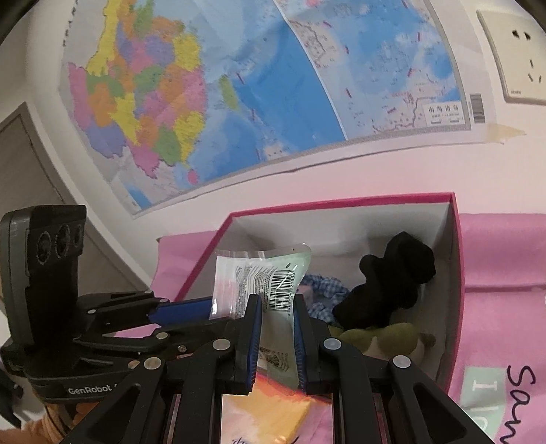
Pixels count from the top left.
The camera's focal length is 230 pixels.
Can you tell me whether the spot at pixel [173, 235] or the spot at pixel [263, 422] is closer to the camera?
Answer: The closer one is the spot at pixel [263, 422].
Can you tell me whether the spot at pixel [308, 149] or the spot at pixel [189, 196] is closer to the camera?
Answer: The closer one is the spot at pixel [308, 149].
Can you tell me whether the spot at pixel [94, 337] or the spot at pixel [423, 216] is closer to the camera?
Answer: The closer one is the spot at pixel [94, 337].
